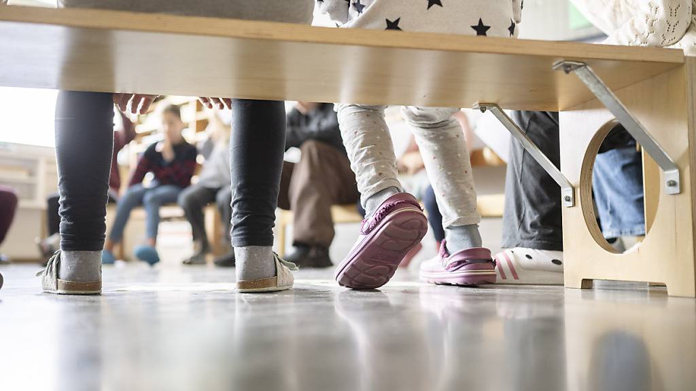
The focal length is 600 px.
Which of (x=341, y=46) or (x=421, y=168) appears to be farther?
(x=421, y=168)

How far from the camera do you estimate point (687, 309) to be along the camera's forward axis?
0.62 m

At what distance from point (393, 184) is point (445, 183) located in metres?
0.15

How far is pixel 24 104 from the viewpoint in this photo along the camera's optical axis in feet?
9.34

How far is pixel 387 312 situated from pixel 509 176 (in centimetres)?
80

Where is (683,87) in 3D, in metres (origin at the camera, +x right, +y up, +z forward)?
(0.44, 0.14, 0.77)

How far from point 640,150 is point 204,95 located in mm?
1016

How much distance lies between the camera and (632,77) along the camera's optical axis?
834mm

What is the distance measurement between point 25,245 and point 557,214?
4.42m

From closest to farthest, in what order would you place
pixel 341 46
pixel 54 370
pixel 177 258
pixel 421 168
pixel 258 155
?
1. pixel 54 370
2. pixel 341 46
3. pixel 258 155
4. pixel 421 168
5. pixel 177 258

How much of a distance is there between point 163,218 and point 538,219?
3.70m

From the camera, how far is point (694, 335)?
1.49ft

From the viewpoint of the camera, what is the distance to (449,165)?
1.09 metres

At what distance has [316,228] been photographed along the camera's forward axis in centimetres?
262

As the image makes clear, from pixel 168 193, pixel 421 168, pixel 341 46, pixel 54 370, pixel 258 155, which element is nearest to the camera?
pixel 54 370

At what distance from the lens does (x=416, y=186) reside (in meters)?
2.69

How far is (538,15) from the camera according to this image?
2.98 m

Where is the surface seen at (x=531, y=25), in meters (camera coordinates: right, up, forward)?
(0.93, 0.86, 3.01)

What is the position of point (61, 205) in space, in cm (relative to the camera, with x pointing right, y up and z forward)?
(-41, -1, 86)

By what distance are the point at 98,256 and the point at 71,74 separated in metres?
0.26

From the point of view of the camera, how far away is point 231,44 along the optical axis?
0.71 meters

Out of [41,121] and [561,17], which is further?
[561,17]

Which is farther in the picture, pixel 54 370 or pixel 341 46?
pixel 341 46
